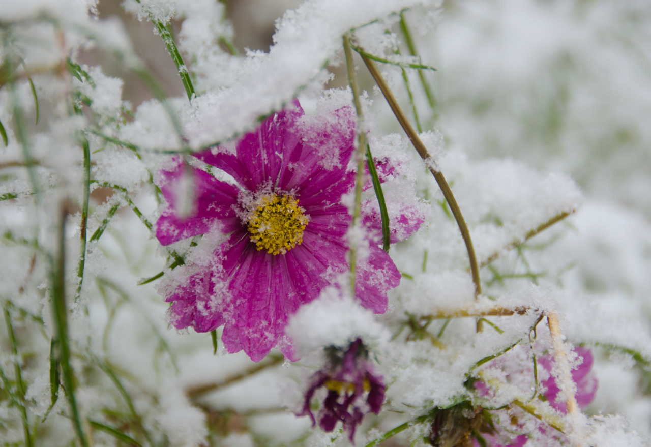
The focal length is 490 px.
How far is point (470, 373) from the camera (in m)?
0.146
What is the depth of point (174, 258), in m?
0.136
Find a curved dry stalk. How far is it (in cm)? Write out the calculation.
Position in the image: (432, 168)
Endpoints: (363, 55), (480, 293)
Apparent size = sqrt((480 - 363)^2 + (293 - 55)^2) = 265 px
Actual size ≈ 6.7 cm
Depth = focal length * actual size / apparent size = 490 * 6.7 / 265 = 12.4 cm
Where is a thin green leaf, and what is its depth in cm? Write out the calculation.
Position in the image: (380, 199)
Endpoints: (367, 144), (388, 251)
Apparent size = sqrt((388 - 367)^2 + (251 - 144)^2) = 109 px
Actual size ≈ 2.7 cm
Depth = focal length * actual size / apparent size = 490 * 2.7 / 109 = 12.1 cm
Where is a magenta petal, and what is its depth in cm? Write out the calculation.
Position in the image: (258, 302)
Endpoints: (250, 357), (266, 253)
Apparent size = sqrt((266 - 250)^2 + (357 - 253)^2) = 105 px
Actual size ≈ 3.1 cm
Depth = focal length * actual size / apparent size = 490 * 3.1 / 105 = 14.5 cm
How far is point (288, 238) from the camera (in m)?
0.157
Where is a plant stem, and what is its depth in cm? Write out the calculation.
Position in the image: (360, 158)
Endpoints: (345, 35), (353, 295)
Apparent size = sqrt((353 - 345)^2 + (295 - 35)^2) = 260 px
Actual size ≈ 5.8 cm
Depth = focal length * actual size / apparent size = 490 * 5.8 / 260 = 10.9 cm
